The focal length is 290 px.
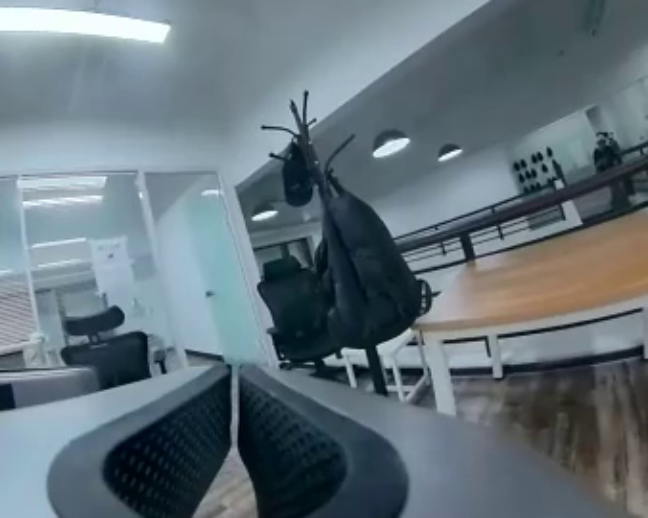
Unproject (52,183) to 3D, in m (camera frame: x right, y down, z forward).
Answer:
(-2.207, -0.609, 1.662)

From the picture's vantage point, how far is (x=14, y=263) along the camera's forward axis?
1.373m

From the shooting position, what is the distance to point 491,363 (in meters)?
1.895

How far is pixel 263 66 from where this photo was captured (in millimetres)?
2534

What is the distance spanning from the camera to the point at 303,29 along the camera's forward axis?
2165 mm

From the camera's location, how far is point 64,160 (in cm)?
173.7

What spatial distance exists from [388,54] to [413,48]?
0.188m

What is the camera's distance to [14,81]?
1.249 m

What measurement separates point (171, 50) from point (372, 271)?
2.801 metres

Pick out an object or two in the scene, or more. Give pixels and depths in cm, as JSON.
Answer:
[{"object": "backpack", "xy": [370, 265], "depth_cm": 94.7}]

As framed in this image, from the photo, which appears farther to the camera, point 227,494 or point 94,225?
point 94,225

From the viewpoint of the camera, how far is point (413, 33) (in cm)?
164.8

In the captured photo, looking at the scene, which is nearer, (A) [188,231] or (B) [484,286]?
(B) [484,286]

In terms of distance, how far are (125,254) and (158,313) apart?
0.599 m

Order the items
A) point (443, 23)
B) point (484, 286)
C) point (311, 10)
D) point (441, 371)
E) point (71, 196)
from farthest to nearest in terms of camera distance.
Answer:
point (311, 10), point (71, 196), point (443, 23), point (484, 286), point (441, 371)

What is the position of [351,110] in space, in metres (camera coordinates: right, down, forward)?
(0.267, -1.179, 2.212)

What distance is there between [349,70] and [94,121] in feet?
7.747

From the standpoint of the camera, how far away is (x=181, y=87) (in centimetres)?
251.5
